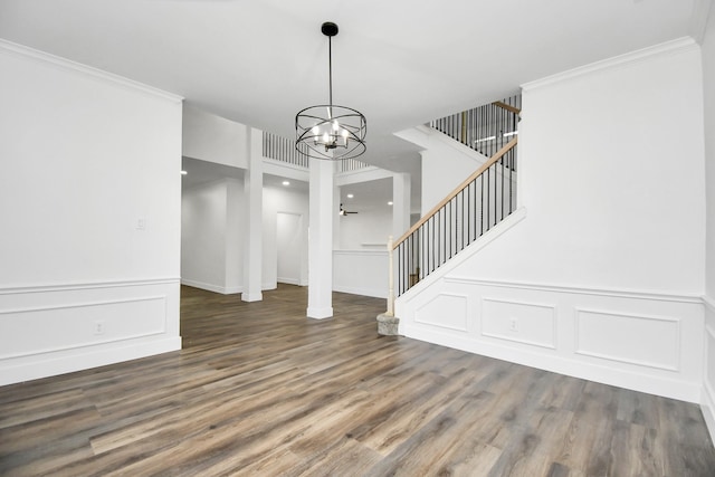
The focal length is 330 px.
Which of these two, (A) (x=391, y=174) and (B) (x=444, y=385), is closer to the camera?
(B) (x=444, y=385)

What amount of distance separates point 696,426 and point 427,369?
1856 mm

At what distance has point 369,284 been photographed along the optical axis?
7574 millimetres

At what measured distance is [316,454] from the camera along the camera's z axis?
1854 mm

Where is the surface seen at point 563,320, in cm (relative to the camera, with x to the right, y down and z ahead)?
(194, 77, 312)

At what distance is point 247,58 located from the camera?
296cm

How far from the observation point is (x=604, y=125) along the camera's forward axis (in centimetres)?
298

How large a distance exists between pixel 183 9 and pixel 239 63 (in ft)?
2.35

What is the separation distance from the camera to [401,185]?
24.5 ft

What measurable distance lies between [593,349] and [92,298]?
15.3ft

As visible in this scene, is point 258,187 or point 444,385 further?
point 258,187

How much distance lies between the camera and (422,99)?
3789mm

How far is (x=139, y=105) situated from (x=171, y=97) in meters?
0.34

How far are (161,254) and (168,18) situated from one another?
89.3 inches

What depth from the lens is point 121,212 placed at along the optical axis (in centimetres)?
333

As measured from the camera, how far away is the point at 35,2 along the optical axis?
90.1 inches

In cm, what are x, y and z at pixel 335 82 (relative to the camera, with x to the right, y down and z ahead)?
(-22, -160, 339)

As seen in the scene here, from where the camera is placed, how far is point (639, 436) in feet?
6.88

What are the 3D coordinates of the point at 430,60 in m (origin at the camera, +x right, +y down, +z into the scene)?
(0.66, -1.61, 3.00)

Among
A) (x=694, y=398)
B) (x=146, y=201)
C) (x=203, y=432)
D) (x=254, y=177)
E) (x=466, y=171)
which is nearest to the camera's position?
(x=203, y=432)

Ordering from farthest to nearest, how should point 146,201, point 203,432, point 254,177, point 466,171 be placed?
point 254,177
point 466,171
point 146,201
point 203,432

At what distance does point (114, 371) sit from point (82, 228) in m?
1.36
